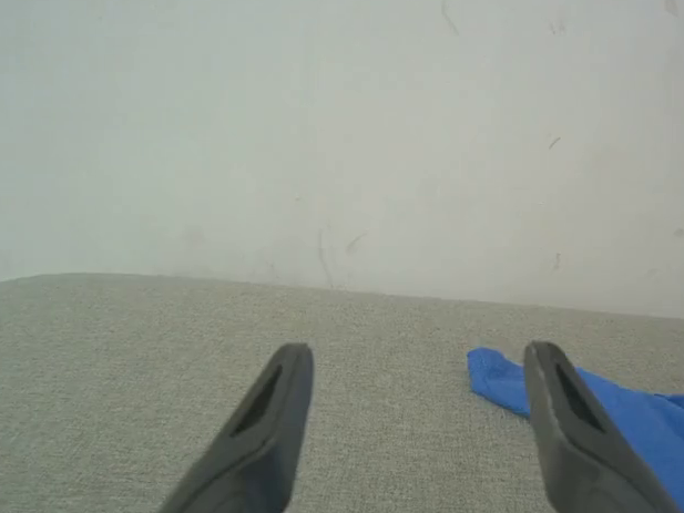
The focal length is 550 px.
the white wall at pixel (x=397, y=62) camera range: 20.9 inches.
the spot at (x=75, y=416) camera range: 12.8 inches.
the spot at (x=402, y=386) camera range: 13.2 inches.
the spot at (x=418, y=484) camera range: 10.2 inches.
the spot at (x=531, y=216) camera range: 22.2 inches.
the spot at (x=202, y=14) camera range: 21.6 inches.
